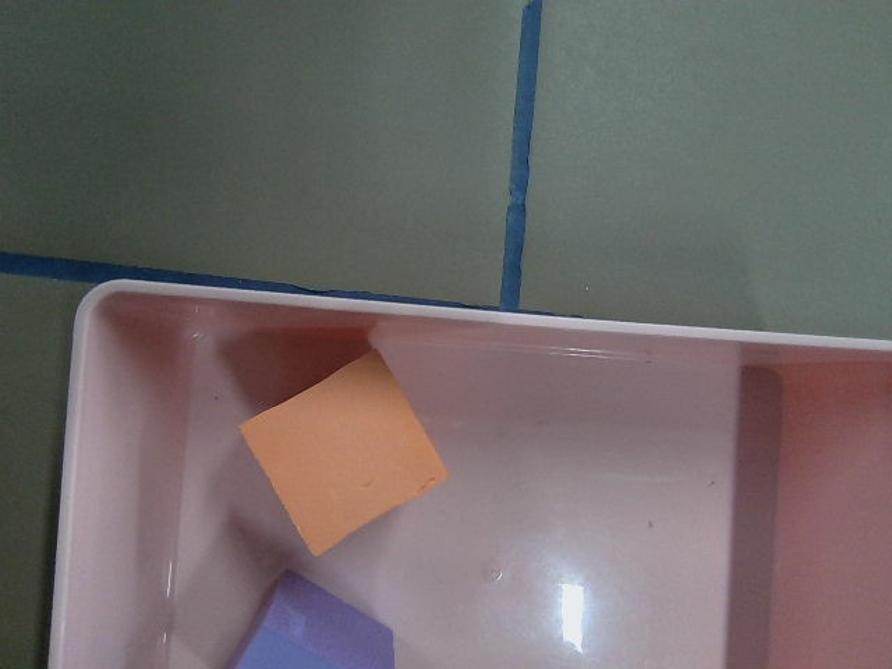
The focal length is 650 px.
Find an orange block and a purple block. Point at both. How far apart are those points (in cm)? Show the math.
Orange block: pixel (344, 452), depth ~ 26.1 cm
Purple block: pixel (308, 627), depth ~ 27.3 cm
Gap in the image plane ~ 7.8 cm
Depth gap = 27.3 - 26.1 = 1.2 cm
Straight-line distance = sqrt(gap in the image plane**2 + depth gap**2) = sqrt(7.8**2 + 1.2**2) = 7.9 cm
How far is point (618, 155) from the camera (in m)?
0.34
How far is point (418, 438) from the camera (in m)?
0.26
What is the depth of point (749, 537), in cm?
34.3
